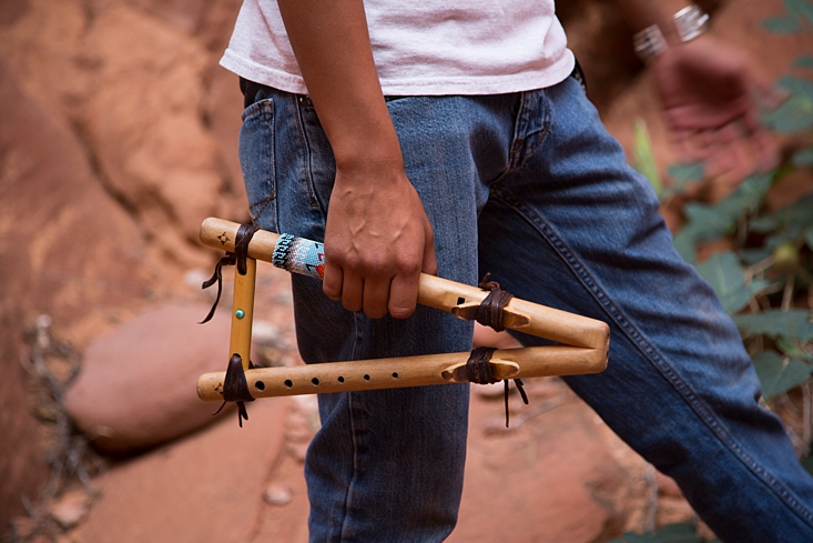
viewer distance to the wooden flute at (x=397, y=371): 91.2 centimetres
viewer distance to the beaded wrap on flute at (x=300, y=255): 90.2 centimetres
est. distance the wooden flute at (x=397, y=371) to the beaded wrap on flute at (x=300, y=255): 12.5 centimetres
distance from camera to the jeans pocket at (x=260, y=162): 93.9 centimetres
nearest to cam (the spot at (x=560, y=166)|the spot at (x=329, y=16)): The spot at (x=329, y=16)
